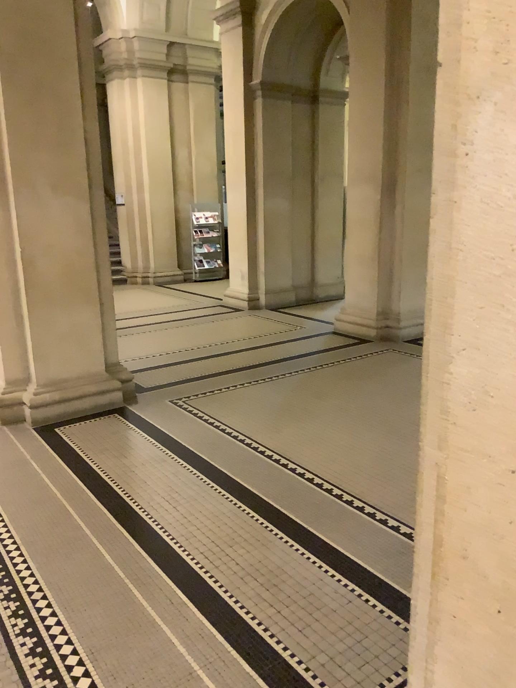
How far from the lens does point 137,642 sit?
212cm

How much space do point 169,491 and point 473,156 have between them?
2.71 meters

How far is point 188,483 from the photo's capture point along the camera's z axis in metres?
3.32

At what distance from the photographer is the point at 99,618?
7.36 ft

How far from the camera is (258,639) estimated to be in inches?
83.3

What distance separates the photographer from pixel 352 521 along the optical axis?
2.88m

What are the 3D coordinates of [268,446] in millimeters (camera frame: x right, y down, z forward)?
(79, 730, 3801)

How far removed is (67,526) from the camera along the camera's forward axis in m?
2.88

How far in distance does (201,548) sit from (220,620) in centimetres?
50

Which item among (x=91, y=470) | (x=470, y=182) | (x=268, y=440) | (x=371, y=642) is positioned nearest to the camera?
(x=470, y=182)

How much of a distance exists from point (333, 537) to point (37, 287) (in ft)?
9.20

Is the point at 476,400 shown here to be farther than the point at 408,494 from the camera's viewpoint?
No

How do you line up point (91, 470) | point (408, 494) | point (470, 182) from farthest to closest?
point (91, 470) → point (408, 494) → point (470, 182)

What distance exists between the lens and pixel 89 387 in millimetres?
4516

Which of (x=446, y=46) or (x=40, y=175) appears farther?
(x=40, y=175)

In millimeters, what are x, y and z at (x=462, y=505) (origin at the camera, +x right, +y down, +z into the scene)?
(382, 314, 1062)

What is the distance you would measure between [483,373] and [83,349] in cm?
393

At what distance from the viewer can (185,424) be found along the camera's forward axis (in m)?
4.21

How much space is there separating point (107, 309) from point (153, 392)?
2.62 ft

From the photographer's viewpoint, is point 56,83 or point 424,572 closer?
point 424,572

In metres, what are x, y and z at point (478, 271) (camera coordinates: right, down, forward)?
(0.37, -0.11, 0.96)

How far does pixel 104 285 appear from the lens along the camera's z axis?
4.64 m

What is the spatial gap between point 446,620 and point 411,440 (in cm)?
280
